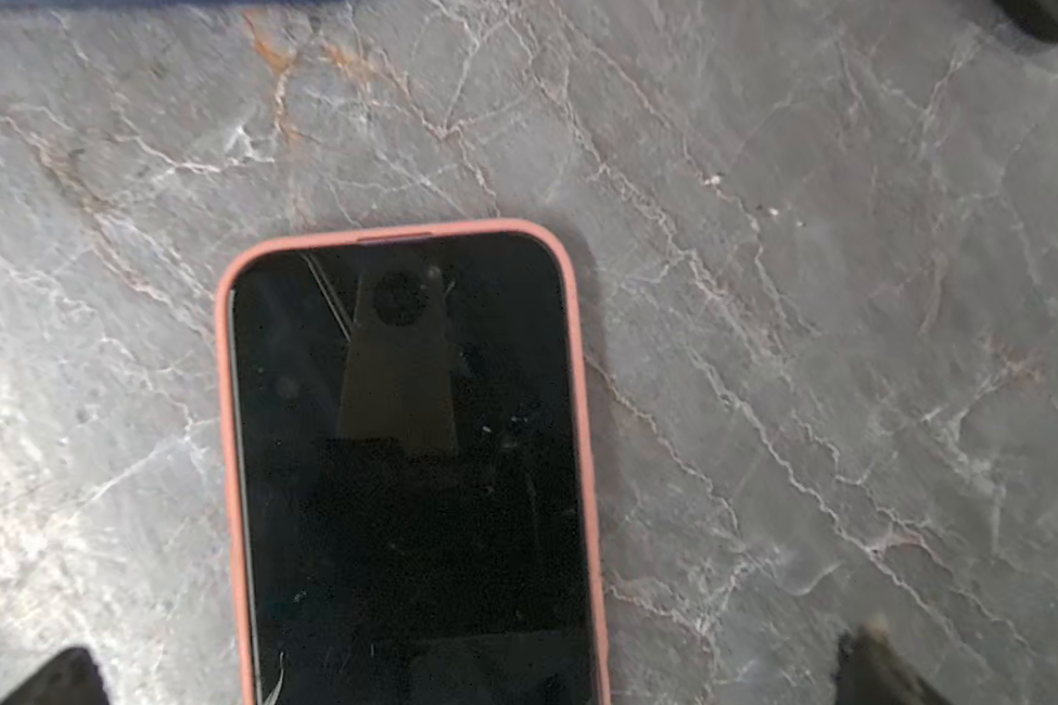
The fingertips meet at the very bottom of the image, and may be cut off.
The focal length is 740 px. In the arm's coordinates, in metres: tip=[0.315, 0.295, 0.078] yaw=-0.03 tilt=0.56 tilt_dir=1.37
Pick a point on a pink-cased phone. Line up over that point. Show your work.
Pink-cased phone: at (418, 572)
Spot straight below the gripper: (426, 556)
Gap right in the image ≈ -0.001 m
Gap up in the image ≈ -0.003 m
Image right, in the arm's axes = (cos(yaw), sin(yaw)) = (cos(-0.03), sin(-0.03)) = (1.000, -0.030)
Image up, in the arm's axes = (-sin(yaw), cos(yaw)) = (0.030, 1.000)
Move = gap right × image right + gap up × image up = -0.001 × (1.000, -0.030) + (-0.003) × (0.030, 1.000) = (-0.001, -0.003) m
Target = tip + move = (0.315, 0.295) + (-0.001, -0.003) = (0.314, 0.292) m
Length of the move = √((-0.001)² + (-0.003)²) = 0.003 m
Lined up before moving (within 0.02 m)? 0.003 < 0.02, so yes
